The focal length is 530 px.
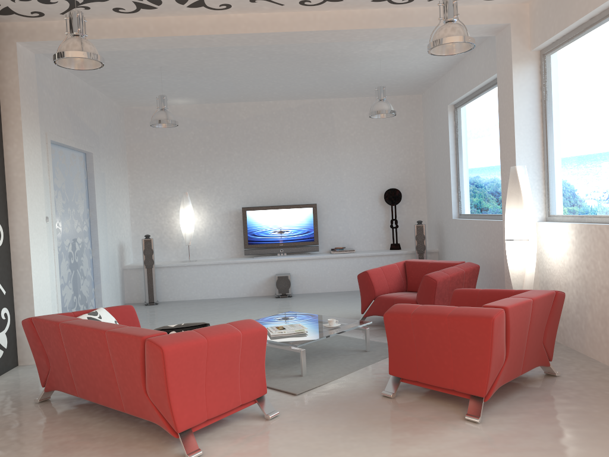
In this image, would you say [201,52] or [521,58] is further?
[201,52]

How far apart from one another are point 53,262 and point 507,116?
218 inches

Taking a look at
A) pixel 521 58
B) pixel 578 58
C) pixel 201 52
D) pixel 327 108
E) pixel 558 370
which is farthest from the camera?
pixel 327 108

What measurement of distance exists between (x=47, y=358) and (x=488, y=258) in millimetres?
5348

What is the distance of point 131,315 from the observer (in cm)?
468

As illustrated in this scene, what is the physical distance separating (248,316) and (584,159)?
4654 mm

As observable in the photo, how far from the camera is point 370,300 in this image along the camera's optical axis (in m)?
6.36

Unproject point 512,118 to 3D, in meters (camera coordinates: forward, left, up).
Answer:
(5.62, -2.21, 1.17)

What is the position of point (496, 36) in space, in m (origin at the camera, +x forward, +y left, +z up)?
(5.90, -2.15, 2.15)

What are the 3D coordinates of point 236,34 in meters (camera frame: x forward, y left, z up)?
(5.45, 0.70, 2.01)

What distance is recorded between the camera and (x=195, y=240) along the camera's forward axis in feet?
32.0

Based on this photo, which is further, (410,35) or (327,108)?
(327,108)

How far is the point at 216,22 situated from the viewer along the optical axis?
5420 millimetres

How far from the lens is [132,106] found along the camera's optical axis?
379 inches

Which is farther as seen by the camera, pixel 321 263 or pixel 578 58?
pixel 321 263

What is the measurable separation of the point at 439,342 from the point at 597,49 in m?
3.00

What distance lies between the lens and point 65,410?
4075 mm

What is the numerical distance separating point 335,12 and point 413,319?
3353mm

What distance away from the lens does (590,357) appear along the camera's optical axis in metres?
4.72

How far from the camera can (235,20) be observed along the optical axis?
17.8 ft

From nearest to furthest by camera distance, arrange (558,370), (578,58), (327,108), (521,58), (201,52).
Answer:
(558,370) < (578,58) < (521,58) < (201,52) < (327,108)

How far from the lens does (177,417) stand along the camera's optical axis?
3.18 m

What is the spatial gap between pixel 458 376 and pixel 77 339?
2.65m
